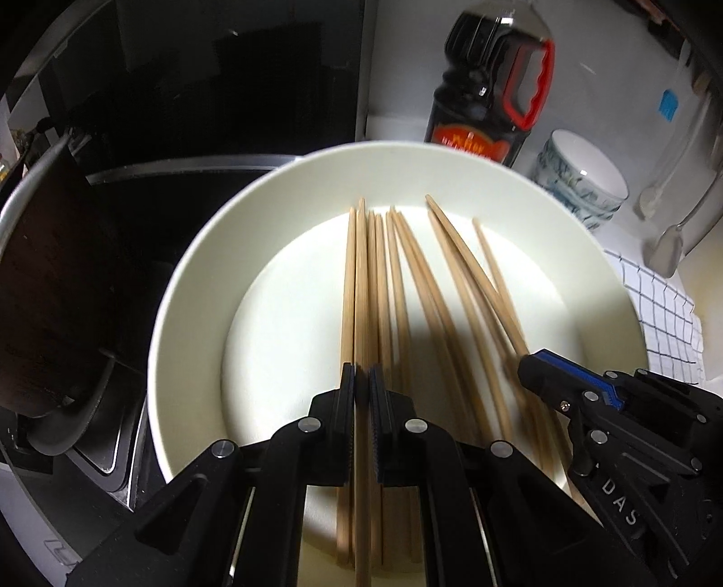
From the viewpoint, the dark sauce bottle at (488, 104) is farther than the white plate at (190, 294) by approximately 5.3 cm.
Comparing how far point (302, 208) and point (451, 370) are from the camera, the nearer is point (451, 370).
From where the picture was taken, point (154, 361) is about 9.2 cm away.
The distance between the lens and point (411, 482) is 6.5 cm.
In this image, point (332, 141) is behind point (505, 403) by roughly 10.9 cm.
